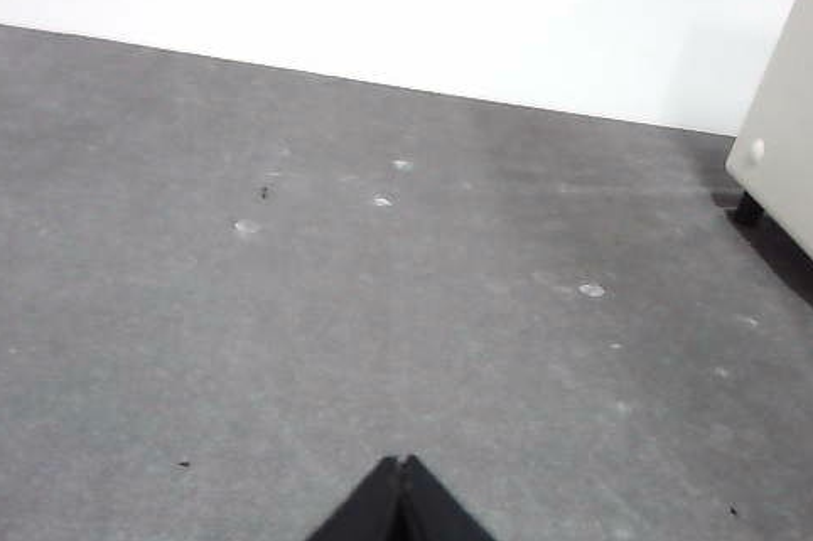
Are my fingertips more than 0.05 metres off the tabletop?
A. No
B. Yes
B
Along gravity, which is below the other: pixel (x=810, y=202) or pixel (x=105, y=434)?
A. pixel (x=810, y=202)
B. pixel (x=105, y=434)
B
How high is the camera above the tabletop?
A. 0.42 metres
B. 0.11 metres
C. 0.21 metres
C
